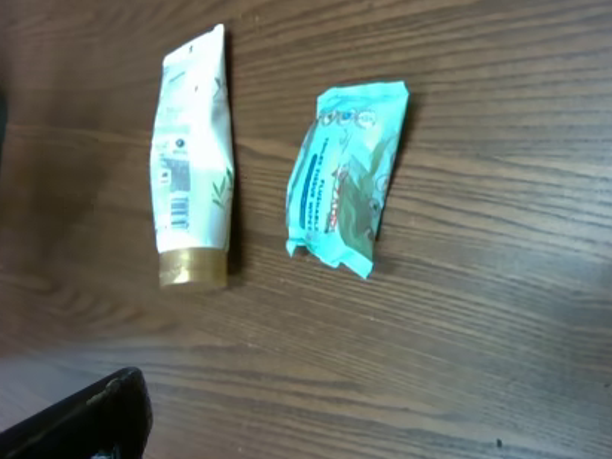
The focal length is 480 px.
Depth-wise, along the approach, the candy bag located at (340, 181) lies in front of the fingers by 20.8 cm.
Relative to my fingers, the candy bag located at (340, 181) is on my left.
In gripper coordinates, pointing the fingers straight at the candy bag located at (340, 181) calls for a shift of 2.5 cm to the left and 3.2 cm down.
